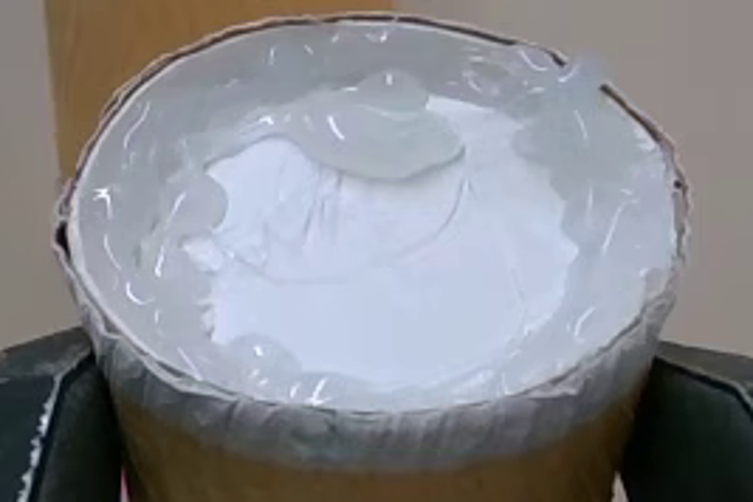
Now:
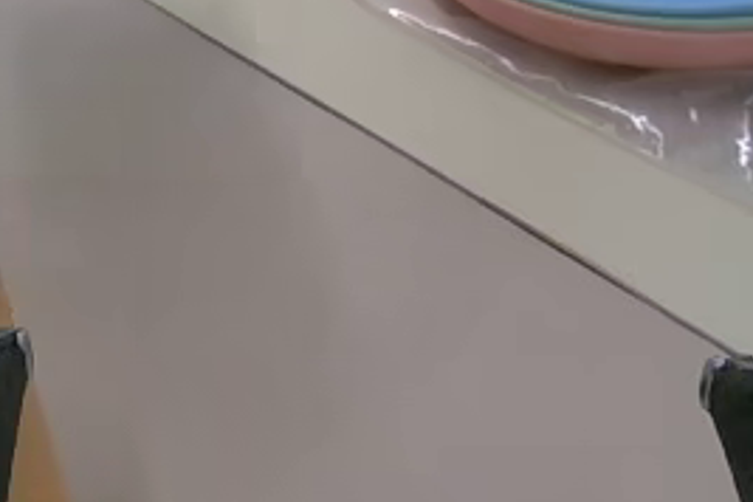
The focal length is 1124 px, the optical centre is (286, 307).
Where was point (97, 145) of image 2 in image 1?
[623, 30]
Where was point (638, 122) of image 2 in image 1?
out of view
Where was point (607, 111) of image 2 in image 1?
out of view
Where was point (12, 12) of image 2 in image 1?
out of view
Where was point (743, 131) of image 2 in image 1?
out of view
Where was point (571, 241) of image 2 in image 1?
out of view
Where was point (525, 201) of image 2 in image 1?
out of view
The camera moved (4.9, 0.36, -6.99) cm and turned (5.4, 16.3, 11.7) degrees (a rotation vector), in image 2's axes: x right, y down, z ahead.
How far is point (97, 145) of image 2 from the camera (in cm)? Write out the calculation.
Same point in image 1: (623, 30)
Lens distortion: small
Without the rotation = (623, 30) rotated by (-5.4, -16.3, -11.7) degrees = (244, 121)
Parallax in x = 244 − 97 = 147 px
Pixels from centre = 244 − 286 = -42 px
Depth = (focal length × move right − pixels from centre × move ahead) / parallax = (1124 × 4.9 − (-42) × (-6.99)) / 147 = (5507.6 − 293.58) / 147 = 5214.02 / 147 = 35.5 cm
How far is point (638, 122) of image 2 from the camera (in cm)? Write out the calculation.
Same point in image 1: out of view, so can't triangulate
Estimated depth ≈ 35.9 cm
